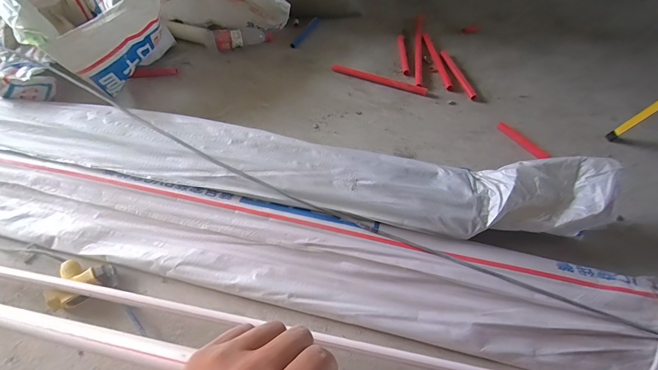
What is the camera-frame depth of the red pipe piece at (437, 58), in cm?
101.3
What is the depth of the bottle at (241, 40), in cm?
106.4
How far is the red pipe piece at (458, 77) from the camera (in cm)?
96.2
